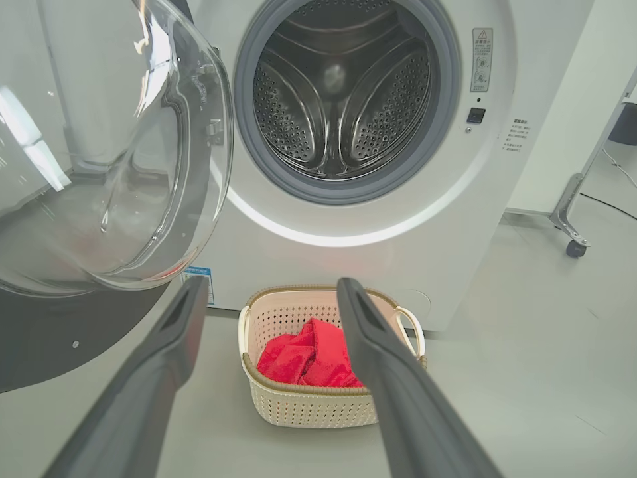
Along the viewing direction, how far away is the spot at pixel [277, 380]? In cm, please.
49.8 cm
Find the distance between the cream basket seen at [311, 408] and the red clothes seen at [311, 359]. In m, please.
0.089 m
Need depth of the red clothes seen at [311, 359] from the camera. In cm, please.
51.0 cm
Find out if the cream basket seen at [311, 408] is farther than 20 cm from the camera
Yes
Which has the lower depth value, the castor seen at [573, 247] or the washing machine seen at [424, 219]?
The washing machine
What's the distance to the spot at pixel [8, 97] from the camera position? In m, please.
0.162 m
